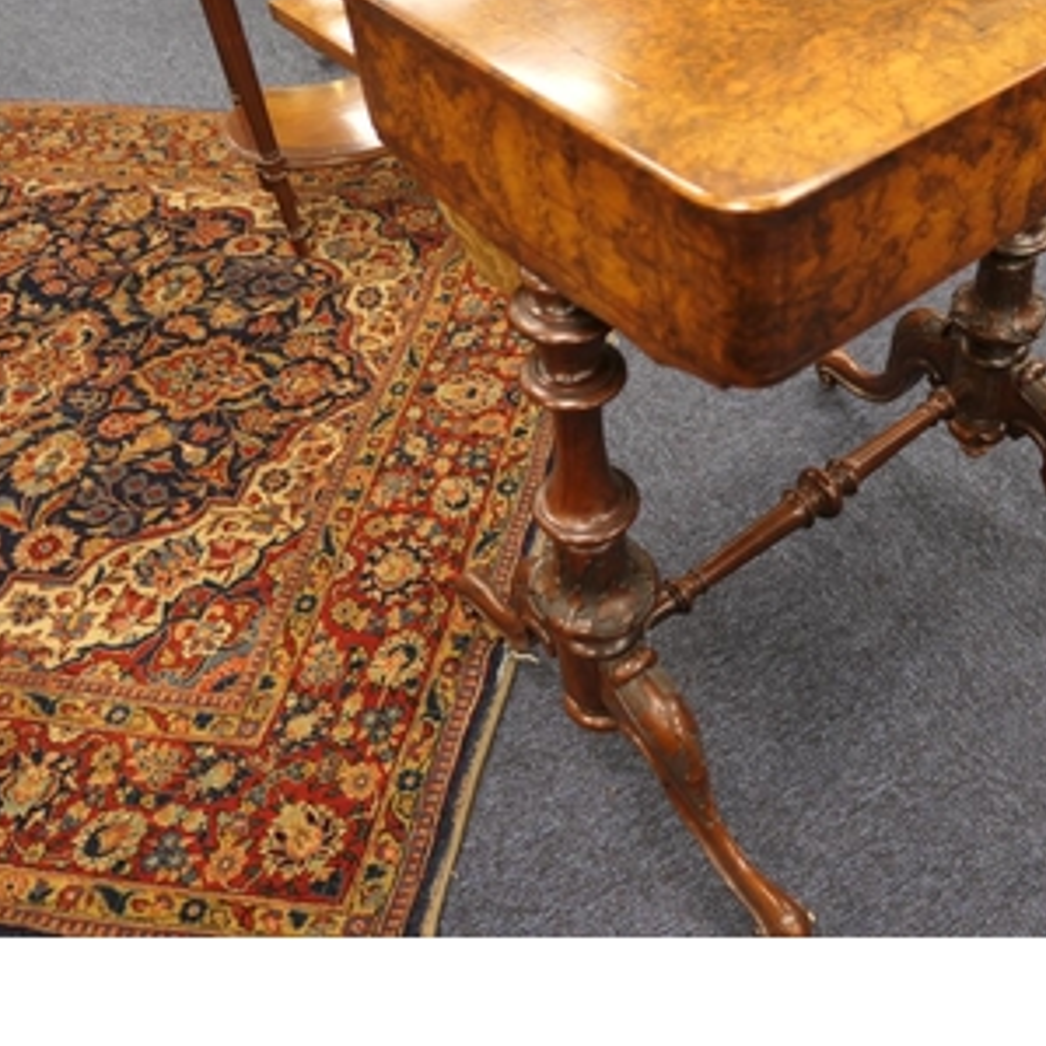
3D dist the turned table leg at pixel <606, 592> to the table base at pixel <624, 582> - 0.02 m
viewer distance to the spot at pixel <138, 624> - 1.85 m
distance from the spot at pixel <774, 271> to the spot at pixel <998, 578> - 0.91 m
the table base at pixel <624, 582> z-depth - 1.51 m
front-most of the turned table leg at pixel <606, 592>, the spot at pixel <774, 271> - the spot at pixel <774, 271>
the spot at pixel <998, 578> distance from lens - 1.90 m
